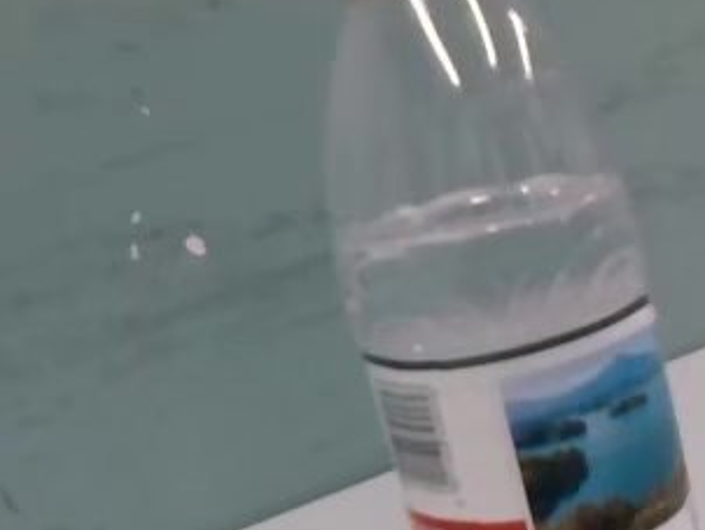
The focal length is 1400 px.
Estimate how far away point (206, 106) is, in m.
0.57
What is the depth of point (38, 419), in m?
0.57
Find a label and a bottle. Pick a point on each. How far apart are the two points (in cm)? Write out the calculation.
Label: pixel (538, 454), depth ≈ 28.8 cm
Bottle: pixel (491, 267), depth ≈ 28.0 cm
Offset across the image ≈ 3.9 cm
Depth offset = 28.8 − 28.0 = 0.8 cm
Distance = √(offset across the image² + depth offset²) = √(3.9² + 0.8²) = 4.0 cm
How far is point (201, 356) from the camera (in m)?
0.59
